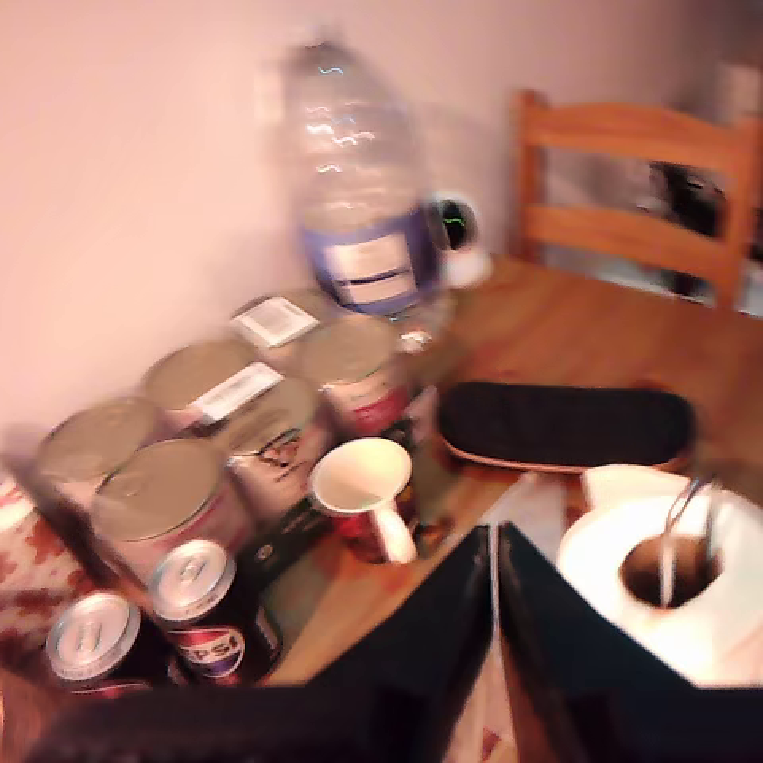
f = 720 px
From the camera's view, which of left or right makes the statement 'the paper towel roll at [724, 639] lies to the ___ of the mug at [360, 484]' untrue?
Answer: left
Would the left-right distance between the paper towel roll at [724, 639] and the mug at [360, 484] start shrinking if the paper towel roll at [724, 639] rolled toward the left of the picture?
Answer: yes
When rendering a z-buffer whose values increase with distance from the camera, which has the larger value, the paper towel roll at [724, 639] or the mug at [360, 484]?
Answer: the mug
